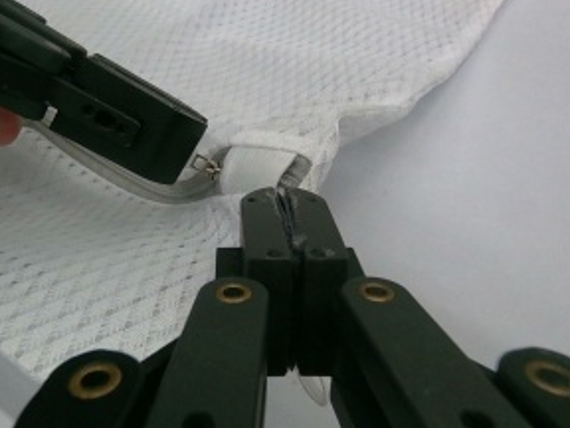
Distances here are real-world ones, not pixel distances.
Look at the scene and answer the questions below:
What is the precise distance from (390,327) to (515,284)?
11.4cm

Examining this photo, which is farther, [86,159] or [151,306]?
[86,159]

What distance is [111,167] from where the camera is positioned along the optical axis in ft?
0.532

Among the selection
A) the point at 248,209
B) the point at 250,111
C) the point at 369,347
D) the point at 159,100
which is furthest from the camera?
the point at 250,111

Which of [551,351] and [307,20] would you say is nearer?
[551,351]

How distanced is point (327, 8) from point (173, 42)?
9.6cm

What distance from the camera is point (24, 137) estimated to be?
0.613 ft

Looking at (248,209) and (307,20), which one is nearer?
(248,209)

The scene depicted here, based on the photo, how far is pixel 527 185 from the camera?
0.186 meters

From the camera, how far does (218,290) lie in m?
0.074

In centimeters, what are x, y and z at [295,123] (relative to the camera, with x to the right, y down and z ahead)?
(0.4, -3.6, 17.2)

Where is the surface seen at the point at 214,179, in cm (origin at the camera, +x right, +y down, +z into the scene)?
(-2.6, -1.3, 15.6)

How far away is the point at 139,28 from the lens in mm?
250

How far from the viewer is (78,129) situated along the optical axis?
123 millimetres

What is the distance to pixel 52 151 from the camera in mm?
184

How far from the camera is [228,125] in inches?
7.89

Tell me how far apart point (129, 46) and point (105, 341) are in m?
0.180

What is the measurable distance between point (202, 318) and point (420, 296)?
108mm

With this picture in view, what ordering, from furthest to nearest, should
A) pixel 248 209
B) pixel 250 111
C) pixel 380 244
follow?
pixel 250 111 > pixel 380 244 > pixel 248 209

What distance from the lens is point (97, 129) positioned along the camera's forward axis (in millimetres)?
123

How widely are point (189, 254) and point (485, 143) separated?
0.465ft

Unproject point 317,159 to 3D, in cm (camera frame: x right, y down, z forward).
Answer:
(1.1, -1.9, 15.1)

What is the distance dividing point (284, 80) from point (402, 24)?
0.086 m
